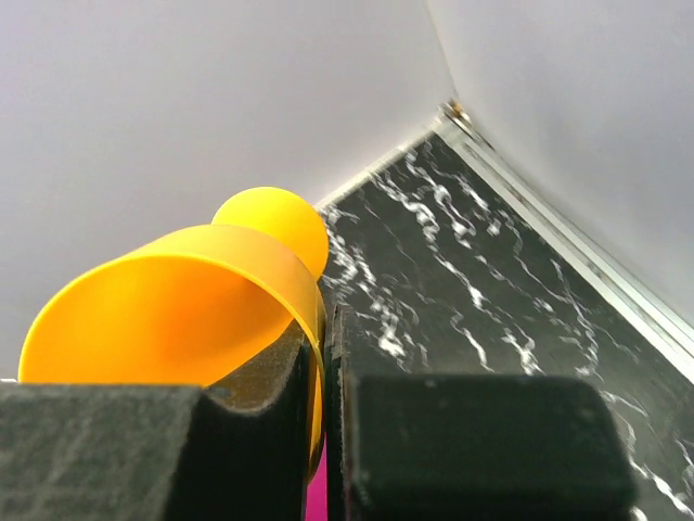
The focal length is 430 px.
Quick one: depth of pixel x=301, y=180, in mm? 730 mm.
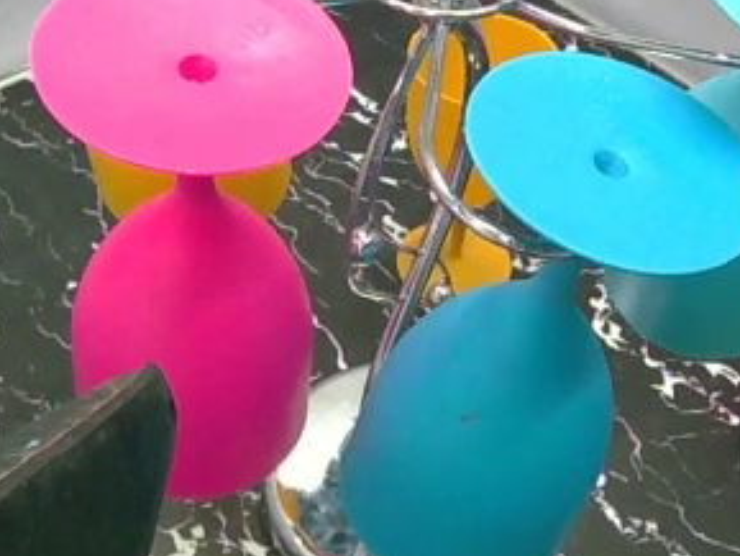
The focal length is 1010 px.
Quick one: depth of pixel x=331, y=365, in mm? 596 mm.
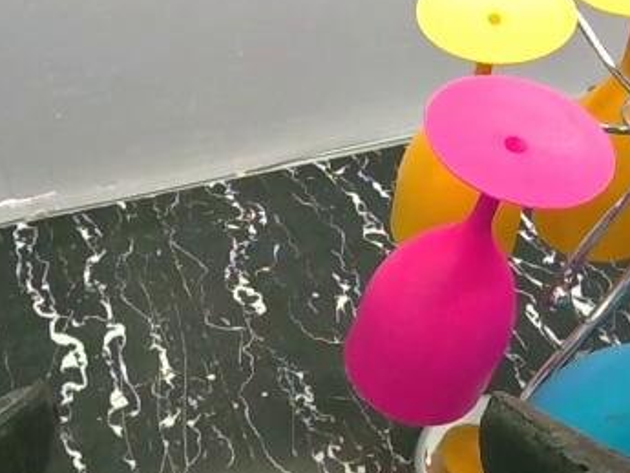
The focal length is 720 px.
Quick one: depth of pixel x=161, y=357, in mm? 609 mm.
